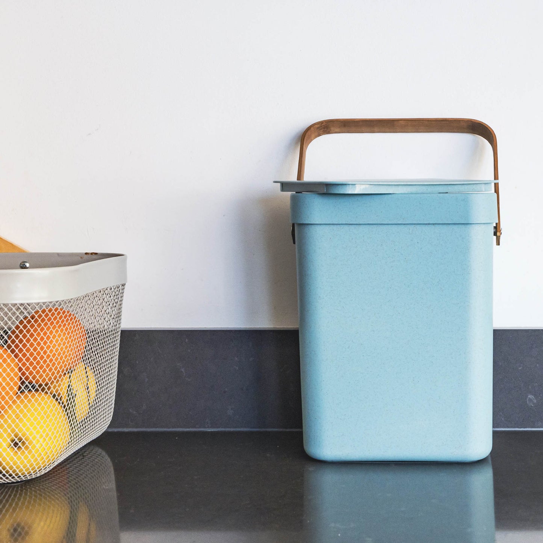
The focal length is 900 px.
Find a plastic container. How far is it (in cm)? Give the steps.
Pixel: (395, 309)
Opposite edges: (390, 121), (398, 458)
Span in pixels = sqrt((398 - 390)^2 + (458 - 121)^2) = 337 px
Real span: about 31.0 cm
Depth = focal length * real span / span in pixels = 900 * 31.0 / 337 = 82.8 cm
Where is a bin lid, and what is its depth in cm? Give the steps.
Pixel: (386, 185)
Opposite edges: (275, 182), (492, 185)
Span in pixels = sqrt((492 - 275)^2 + (185 - 182)^2) = 217 px
Real span: about 19.6 cm
Depth = focal length * real span / span in pixels = 900 * 19.6 / 217 = 81.3 cm
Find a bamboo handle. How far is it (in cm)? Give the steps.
Pixel: (402, 128)
Opposite edges: (309, 126), (496, 149)
Span in pixels = sqrt((496 - 309)^2 + (149 - 126)^2) = 188 px
Real span: about 19.2 cm
Depth = focal length * real span / span in pixels = 900 * 19.2 / 188 = 91.9 cm
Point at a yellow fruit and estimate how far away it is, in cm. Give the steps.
Pixel: (76, 391)
Opposite edges: (71, 418), (79, 363)
Span in pixels = sqrt((79 - 71)^2 + (418 - 363)^2) = 56 px
Real span: about 5.1 cm
Depth = focal length * real span / span in pixels = 900 * 5.1 / 56 = 82.0 cm
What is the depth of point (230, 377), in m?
0.938
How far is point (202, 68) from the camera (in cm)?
93.1
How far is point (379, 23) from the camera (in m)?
0.919
